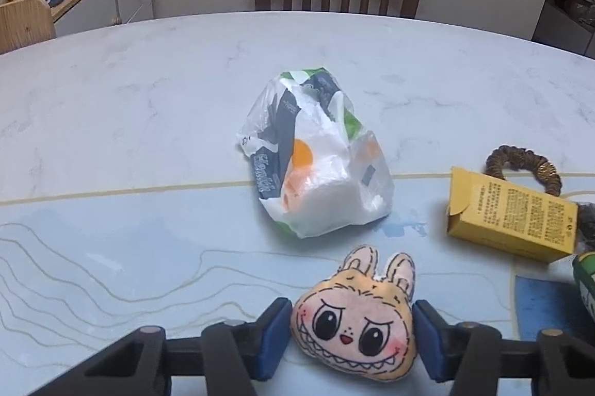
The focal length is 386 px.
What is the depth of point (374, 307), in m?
0.141
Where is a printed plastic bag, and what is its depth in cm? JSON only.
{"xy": [312, 176], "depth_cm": 17.6}
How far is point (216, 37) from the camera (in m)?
0.362
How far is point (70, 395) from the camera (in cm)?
5.4
